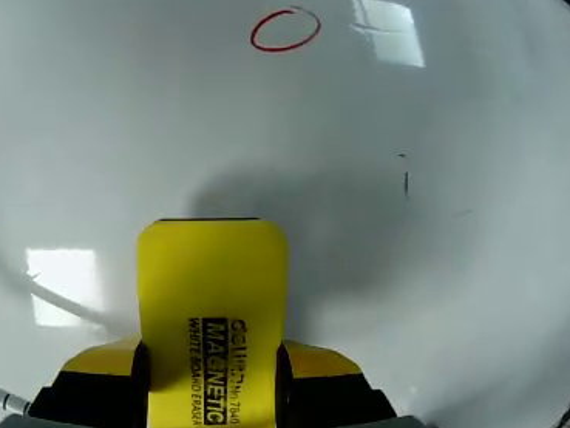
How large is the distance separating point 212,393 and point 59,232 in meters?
0.11

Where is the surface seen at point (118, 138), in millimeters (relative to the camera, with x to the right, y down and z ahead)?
(-79, -37, 139)

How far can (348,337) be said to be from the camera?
6.79 inches

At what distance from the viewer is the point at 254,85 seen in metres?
0.15

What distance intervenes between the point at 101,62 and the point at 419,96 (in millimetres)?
180

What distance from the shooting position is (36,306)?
13.2 cm

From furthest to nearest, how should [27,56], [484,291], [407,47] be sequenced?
[484,291], [407,47], [27,56]

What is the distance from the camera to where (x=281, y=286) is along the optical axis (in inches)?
4.13

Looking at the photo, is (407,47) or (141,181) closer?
(141,181)

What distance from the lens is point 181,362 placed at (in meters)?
0.10

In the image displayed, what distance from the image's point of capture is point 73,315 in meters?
0.14

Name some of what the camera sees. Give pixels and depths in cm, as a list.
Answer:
- eraser (212,291): 9.9 cm
- red circle (285,31): 15.5 cm

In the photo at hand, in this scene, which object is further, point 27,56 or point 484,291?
point 484,291

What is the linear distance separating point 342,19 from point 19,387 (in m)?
0.30

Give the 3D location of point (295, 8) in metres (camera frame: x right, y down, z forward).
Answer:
(0.012, -0.113, 0.156)

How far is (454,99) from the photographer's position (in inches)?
7.18

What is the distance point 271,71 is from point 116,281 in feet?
0.43

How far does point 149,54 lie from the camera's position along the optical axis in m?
0.14
